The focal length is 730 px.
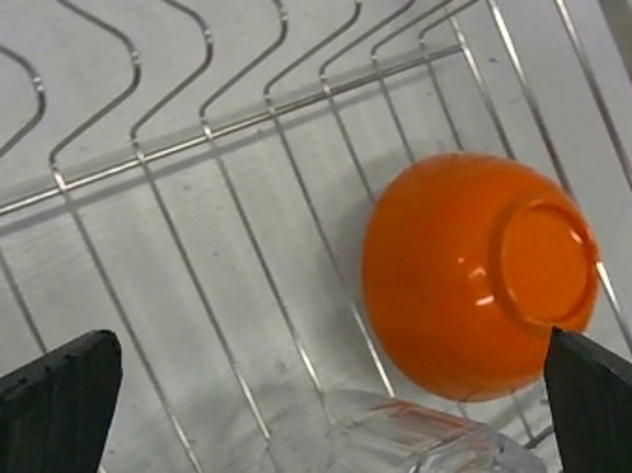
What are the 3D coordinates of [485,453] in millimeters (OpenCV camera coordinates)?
(55, 70, 229)

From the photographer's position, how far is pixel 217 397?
12.09 inches

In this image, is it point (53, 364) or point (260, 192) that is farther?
point (260, 192)

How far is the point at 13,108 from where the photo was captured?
29.1 cm

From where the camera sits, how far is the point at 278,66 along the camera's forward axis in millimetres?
344

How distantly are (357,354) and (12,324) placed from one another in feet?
0.48

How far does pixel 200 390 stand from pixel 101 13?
0.16 metres

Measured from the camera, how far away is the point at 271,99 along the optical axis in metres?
0.34

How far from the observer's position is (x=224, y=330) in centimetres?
31.3

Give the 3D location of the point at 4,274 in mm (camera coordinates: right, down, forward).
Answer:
(-117, 15, 280)

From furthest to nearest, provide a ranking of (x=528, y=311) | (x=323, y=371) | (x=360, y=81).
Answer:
(x=360, y=81), (x=323, y=371), (x=528, y=311)

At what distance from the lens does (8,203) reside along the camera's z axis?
28.5 centimetres

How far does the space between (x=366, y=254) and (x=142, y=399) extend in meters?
0.11

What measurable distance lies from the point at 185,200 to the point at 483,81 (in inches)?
7.25

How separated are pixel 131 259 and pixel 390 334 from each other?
11.2cm

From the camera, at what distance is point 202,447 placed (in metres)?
0.30

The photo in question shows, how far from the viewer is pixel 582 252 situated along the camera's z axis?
0.30 m

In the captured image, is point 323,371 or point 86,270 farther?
point 323,371

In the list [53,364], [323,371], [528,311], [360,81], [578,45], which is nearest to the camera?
[53,364]

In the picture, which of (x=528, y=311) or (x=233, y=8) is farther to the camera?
(x=233, y=8)

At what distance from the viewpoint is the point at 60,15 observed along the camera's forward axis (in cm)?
30.5

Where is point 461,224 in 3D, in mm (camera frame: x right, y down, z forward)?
(59, -5, 292)

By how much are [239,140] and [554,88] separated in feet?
0.66
